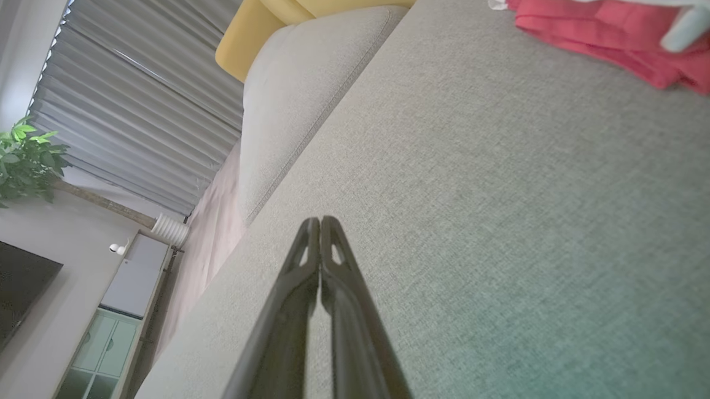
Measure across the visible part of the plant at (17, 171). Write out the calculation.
True size ~ 75.9 cm
Opposite edges: (2, 207), (36, 130)
Size in pixels = sqrt((36 - 2)**2 + (207 - 130)**2) = 84 px
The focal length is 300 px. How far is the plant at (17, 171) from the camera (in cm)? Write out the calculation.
Distance = focal length * true size / size in pixels = 300 * 75.9 / 84 = 271.1 cm
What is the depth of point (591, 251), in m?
0.112
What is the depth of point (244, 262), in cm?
36.9
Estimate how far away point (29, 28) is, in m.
2.805
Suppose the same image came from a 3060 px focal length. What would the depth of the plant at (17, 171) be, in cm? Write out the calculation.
Distance = focal length * true size / size in pixels = 3060 * 75.9 / 84 = 2764.9 cm
